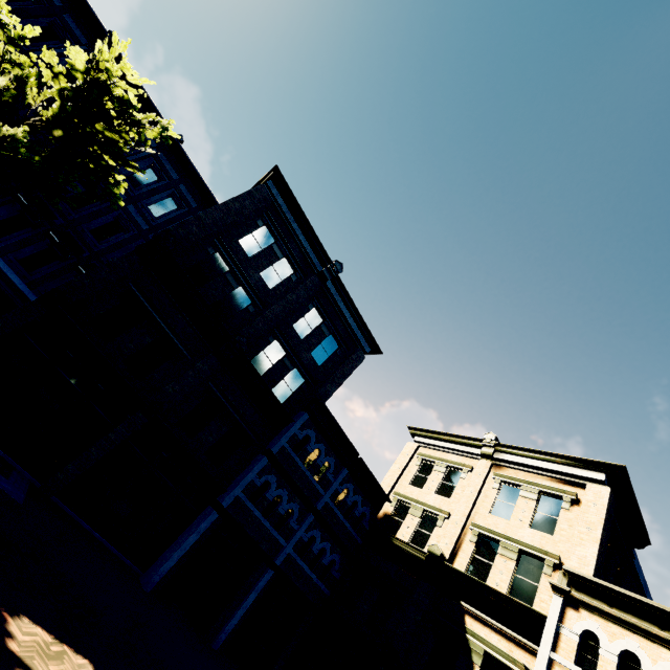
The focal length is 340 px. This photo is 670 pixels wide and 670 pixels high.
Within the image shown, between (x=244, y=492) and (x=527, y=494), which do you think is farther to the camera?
(x=527, y=494)

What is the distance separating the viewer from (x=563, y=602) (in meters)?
11.8

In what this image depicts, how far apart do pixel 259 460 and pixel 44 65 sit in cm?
1521

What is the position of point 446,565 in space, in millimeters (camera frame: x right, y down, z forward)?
(4932, 10212, 14820)

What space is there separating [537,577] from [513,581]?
0.94 m

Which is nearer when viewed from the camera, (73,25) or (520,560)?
(520,560)

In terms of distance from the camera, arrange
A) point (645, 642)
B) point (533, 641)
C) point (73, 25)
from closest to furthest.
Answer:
point (645, 642) → point (533, 641) → point (73, 25)

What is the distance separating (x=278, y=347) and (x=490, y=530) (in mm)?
13171

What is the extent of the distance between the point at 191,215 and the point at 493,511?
22032 mm

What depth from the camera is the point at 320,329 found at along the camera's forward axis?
60.8 feet

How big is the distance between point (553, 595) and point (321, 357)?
13445mm

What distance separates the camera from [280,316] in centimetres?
1672

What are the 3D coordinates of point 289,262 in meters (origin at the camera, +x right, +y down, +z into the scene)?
(-2.39, -3.81, 17.56)

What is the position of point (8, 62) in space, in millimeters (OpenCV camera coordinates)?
(-8267, -6913, 8492)

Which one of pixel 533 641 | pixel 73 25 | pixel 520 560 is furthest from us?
pixel 73 25

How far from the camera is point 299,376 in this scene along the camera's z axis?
17609 millimetres

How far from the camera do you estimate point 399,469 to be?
21250 millimetres

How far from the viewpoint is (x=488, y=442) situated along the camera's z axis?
18938 millimetres

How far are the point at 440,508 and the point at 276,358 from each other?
11580 millimetres

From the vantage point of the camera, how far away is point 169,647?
9.87 metres

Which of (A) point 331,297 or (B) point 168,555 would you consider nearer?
(B) point 168,555

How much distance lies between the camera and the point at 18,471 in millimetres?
10461

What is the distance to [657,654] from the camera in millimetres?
9758
